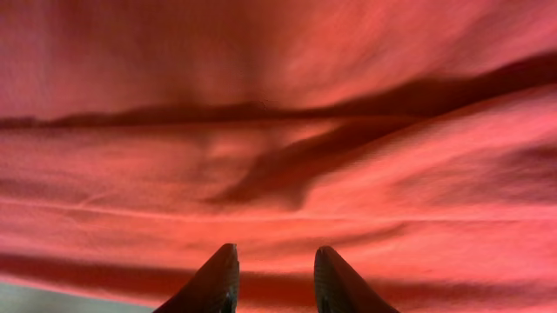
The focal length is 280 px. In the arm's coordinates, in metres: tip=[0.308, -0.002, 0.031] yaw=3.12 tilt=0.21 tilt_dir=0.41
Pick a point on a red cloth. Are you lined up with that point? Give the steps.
Red cloth: pixel (378, 156)
Spot straight below the gripper: (293, 190)
Gap right in the picture: about 0.034 m
Gap up in the picture: about 0.022 m
Picture right, in the arm's axes = (cos(yaw), sin(yaw)) = (cos(3.12), sin(3.12)) = (-1.000, 0.022)
Picture up, in the arm's axes = (-sin(yaw), cos(yaw)) = (-0.022, -1.000)
Move = gap right * picture right + gap up * picture up = 0.034 * (-1.000, 0.022) + 0.022 * (-0.022, -1.000) = (-0.034, -0.021) m
Target = tip + move = (0.308, -0.002) + (-0.034, -0.021) = (0.274, -0.023) m
Distance to move = sqrt((-0.034)^2 + (-0.021)^2) = 0.040 m
Lined up (within 0.02 m)? 0.040 >= 0.02, so no
